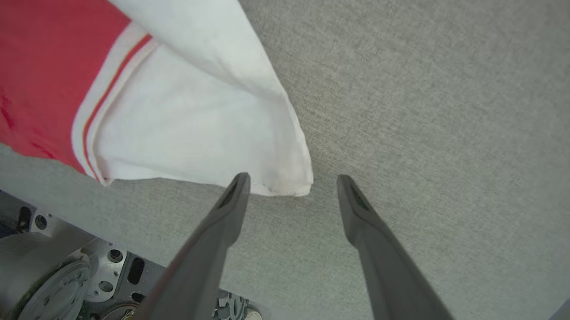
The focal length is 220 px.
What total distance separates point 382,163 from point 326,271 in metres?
0.089

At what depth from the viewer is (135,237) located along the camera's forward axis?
6.33 inches

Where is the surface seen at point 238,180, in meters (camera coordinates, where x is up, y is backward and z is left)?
(-0.009, -0.098, 0.020)

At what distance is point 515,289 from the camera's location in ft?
0.530

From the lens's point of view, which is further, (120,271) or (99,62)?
(120,271)

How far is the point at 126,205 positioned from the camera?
149 mm

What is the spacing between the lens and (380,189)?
13.8 centimetres

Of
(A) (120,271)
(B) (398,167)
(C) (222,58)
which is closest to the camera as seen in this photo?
(C) (222,58)

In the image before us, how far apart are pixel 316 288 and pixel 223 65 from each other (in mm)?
164

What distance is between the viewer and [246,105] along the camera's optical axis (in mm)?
119

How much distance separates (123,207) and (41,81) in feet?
0.290

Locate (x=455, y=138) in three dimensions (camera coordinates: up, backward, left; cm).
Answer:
(1.3, -12.9, -10.3)

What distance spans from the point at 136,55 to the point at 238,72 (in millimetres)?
53

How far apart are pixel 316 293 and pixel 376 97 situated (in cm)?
14.7

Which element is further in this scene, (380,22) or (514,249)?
(514,249)

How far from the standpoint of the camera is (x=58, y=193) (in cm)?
15.0

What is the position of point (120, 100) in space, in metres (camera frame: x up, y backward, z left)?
(0.032, -0.113, 0.087)

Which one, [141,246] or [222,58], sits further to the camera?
[141,246]

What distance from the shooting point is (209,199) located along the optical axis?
14.3 centimetres

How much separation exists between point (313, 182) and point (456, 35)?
113 millimetres

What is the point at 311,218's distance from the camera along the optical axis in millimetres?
145

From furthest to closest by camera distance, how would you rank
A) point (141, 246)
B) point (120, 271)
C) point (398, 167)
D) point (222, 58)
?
point (120, 271)
point (141, 246)
point (398, 167)
point (222, 58)

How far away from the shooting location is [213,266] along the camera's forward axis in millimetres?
66
